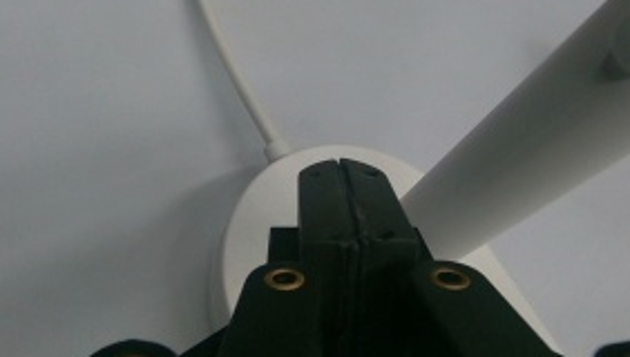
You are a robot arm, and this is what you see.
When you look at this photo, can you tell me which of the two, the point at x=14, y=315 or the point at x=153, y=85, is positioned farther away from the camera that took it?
point at x=153, y=85
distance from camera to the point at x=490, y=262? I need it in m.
0.178
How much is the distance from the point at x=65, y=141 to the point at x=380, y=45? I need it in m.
0.168
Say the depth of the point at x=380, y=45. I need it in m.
0.267
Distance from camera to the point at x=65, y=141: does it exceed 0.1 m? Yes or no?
yes
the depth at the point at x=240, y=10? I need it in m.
0.245
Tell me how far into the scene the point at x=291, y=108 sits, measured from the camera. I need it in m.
0.226
